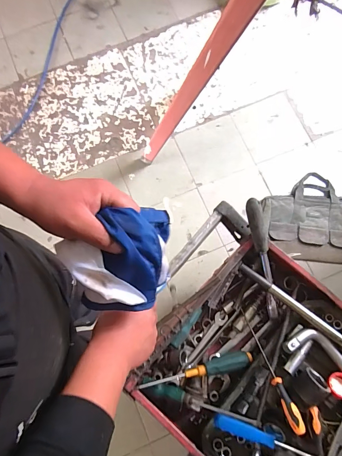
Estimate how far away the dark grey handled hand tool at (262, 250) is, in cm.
60.4
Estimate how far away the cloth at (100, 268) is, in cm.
41.9
